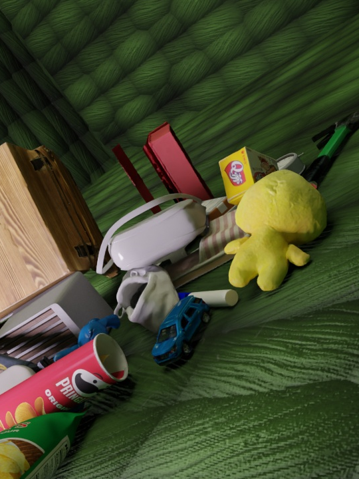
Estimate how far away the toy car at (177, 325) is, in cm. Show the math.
Endpoints: (200, 298), (160, 365)
Real size ~ 10.7 cm
Size in pixels = sqrt((200 - 160)**2 + (365 - 298)**2) = 78 px
Focal length ~ 610 px
Depth = focal length * real size / size in pixels = 610 * 10.7 / 78 = 83.7 cm
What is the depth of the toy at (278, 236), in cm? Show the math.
Endpoints: (275, 171), (275, 289)
Real size ~ 16.5 cm
Size in pixels = 289 - 171 = 118 px
Depth = focal length * real size / size in pixels = 610 * 16.5 / 118 = 85.3 cm
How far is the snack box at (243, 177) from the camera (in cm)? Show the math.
Endpoints: (227, 200), (275, 160)
Real size ~ 11.1 cm
Size in pixels = sqrt((275 - 227)**2 + (200 - 160)**2) = 62 px
Depth = focal length * real size / size in pixels = 610 * 11.1 / 62 = 109.2 cm
